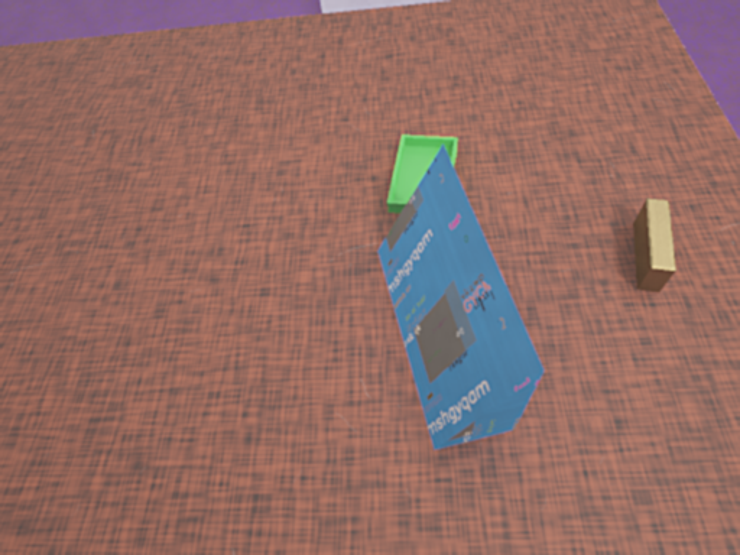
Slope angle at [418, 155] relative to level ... 0°
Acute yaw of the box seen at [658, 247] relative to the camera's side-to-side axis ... 77°
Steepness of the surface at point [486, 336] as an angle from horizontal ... 62°
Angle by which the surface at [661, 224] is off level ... 0°
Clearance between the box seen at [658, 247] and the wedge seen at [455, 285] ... 3.8 inches
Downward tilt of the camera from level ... 57°
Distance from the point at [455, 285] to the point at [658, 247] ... 4.9 inches
